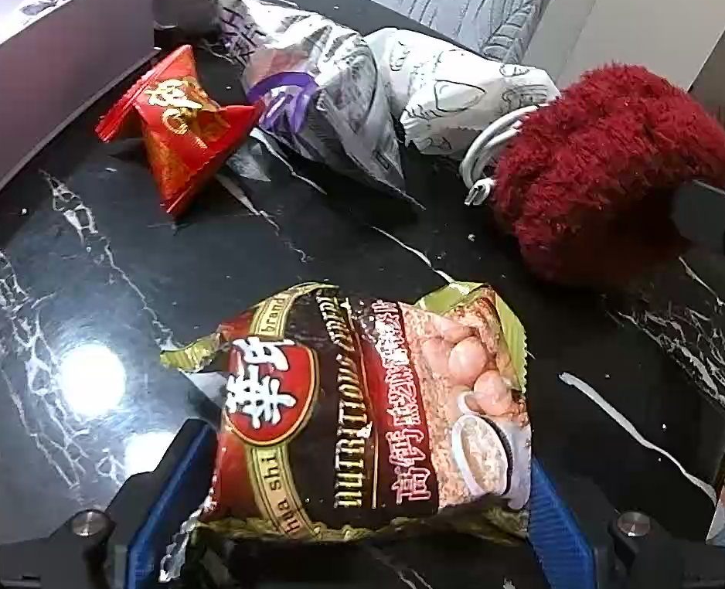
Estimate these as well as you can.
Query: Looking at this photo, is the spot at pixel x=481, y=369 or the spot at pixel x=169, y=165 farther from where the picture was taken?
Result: the spot at pixel x=169, y=165
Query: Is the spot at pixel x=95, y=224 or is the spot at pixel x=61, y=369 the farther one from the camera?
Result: the spot at pixel x=95, y=224
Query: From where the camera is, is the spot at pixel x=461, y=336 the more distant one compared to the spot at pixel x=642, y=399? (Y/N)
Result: N
